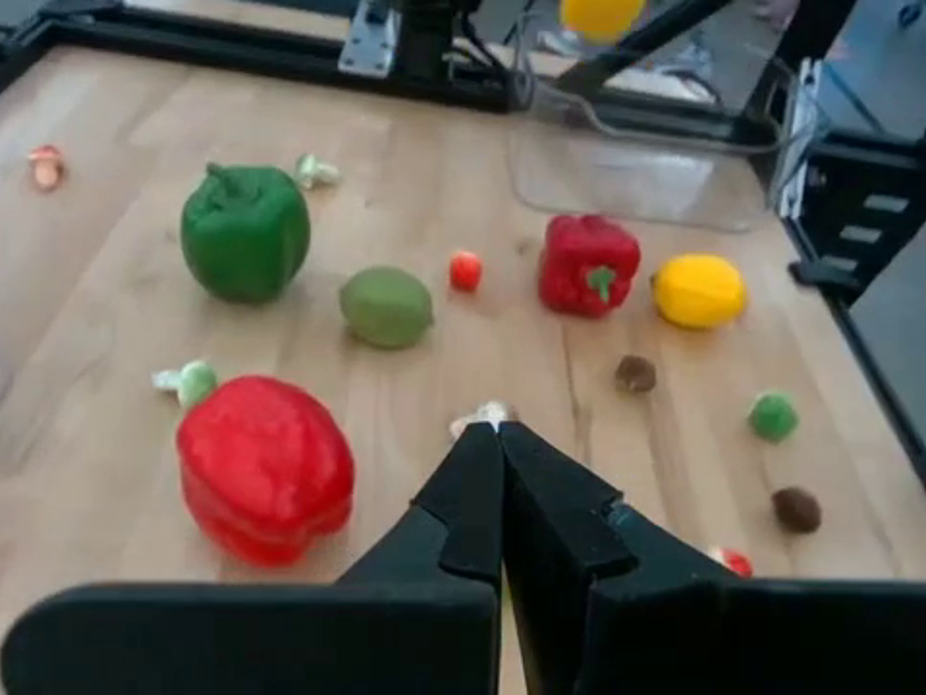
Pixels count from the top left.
the red pepper at x=261, y=441_width - 7 centimeters
